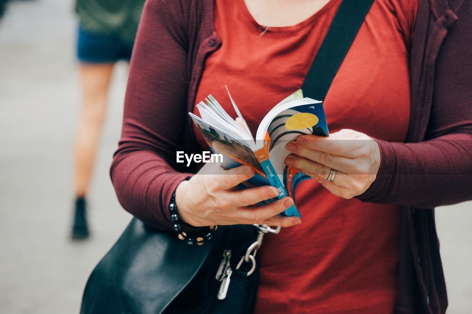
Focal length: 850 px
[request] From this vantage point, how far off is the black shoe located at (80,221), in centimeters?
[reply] About 289.8 cm from the camera.
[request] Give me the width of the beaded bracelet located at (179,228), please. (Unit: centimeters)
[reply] 7.2 cm, roughly.
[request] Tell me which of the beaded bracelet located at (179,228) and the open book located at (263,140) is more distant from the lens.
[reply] It's the beaded bracelet.
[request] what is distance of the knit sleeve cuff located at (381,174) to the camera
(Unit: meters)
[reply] It's about 1.244 m away.
